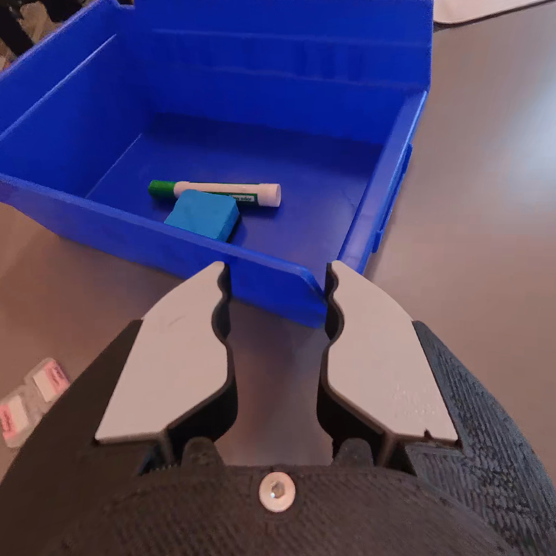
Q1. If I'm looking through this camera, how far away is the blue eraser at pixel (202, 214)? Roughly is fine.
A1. Around 237mm.

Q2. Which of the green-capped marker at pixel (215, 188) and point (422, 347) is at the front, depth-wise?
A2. Closer: point (422, 347)

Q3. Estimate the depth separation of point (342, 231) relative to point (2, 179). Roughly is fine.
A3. Just about 65mm.

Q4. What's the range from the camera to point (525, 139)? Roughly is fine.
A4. About 256mm.

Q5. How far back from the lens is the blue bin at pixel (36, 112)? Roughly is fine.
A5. Roughly 245mm.

